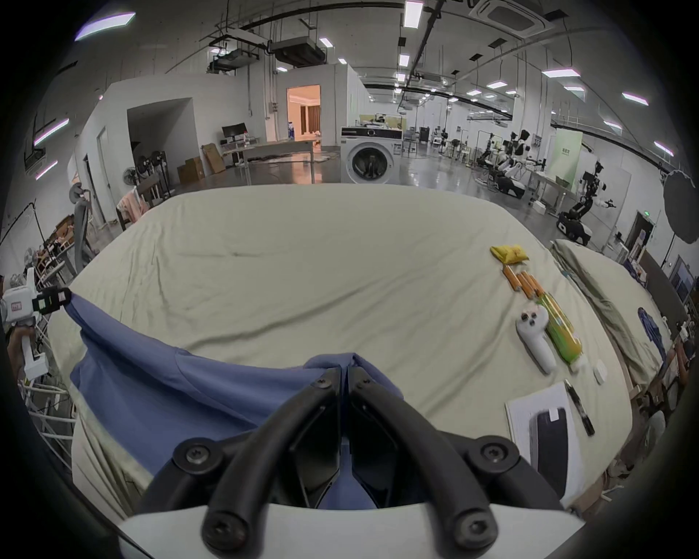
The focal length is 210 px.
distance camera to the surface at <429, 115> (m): 5.39
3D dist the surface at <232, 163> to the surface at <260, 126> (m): 1.52
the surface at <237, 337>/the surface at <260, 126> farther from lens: surface at <260, 126>
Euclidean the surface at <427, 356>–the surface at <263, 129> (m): 7.27
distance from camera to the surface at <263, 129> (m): 4.96
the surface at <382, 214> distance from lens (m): 0.63
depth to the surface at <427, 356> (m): 0.28
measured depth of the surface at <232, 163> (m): 4.86
